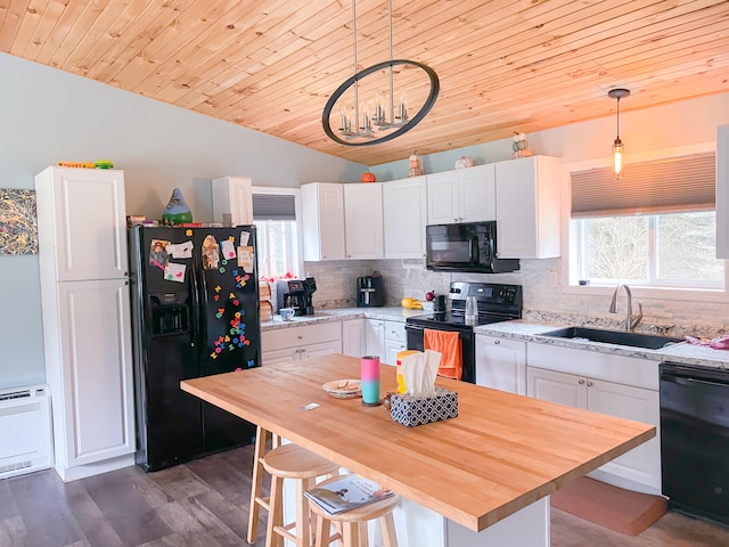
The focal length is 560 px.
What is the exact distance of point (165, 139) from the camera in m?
4.52

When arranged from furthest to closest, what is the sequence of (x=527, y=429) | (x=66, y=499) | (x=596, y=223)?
(x=596, y=223) → (x=66, y=499) → (x=527, y=429)

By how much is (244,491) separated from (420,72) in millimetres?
2846

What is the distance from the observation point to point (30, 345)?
4.01 meters

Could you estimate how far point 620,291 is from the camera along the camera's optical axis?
3840 mm

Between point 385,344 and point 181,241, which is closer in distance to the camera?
point 181,241

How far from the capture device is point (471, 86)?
3609 millimetres

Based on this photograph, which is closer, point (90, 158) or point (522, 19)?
point (522, 19)

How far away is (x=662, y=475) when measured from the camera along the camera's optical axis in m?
3.04

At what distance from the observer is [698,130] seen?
11.2 ft

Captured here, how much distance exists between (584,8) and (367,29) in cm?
110

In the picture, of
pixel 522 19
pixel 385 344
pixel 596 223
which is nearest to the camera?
pixel 522 19

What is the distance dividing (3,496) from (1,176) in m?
2.12

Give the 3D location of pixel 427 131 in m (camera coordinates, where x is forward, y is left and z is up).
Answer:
(4.54, -0.52, 1.16)

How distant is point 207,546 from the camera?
9.25ft

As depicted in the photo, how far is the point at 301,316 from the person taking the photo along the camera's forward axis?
16.5ft

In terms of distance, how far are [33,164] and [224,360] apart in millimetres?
1948

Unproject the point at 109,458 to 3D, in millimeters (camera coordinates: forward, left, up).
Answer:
(3869, 1768, -1286)

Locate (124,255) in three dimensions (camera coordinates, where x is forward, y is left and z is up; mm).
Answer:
(3867, 1665, 123)

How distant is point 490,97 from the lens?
376 centimetres

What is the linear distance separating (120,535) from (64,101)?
3.00 m

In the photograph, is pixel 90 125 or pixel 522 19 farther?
pixel 90 125

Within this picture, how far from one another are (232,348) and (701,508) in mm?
3053
